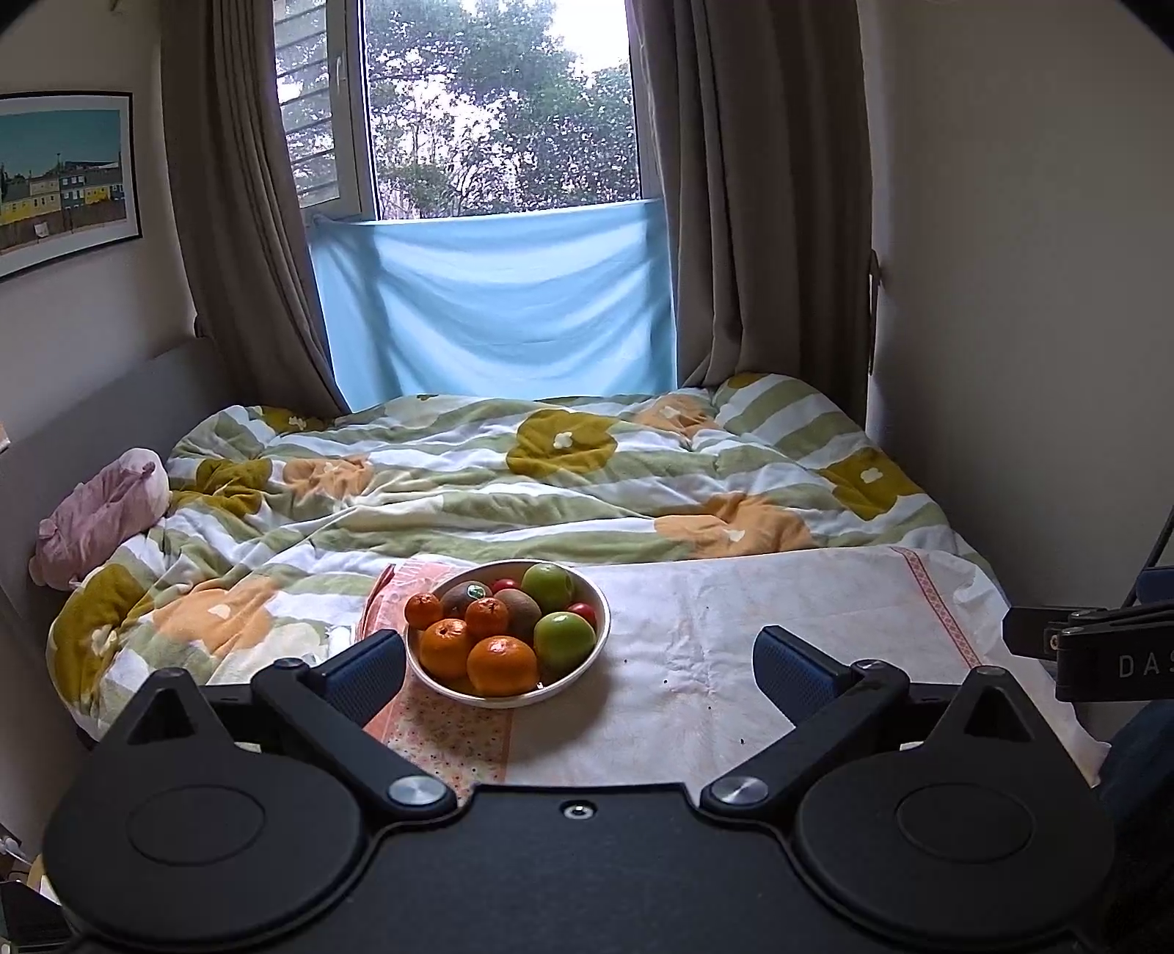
Which one is more in the foreground, the pink garment at pixel [124, 501] or the small orange at pixel [503, 667]?
=> The small orange.
Could you tell me how far apart the pink garment at pixel [124, 501] and the bowl at pixel [588, 594] really are?
=> 103.2 centimetres.
Check whether the width of the small orange at pixel [503, 667] is under 10 centimetres.
=> Yes.
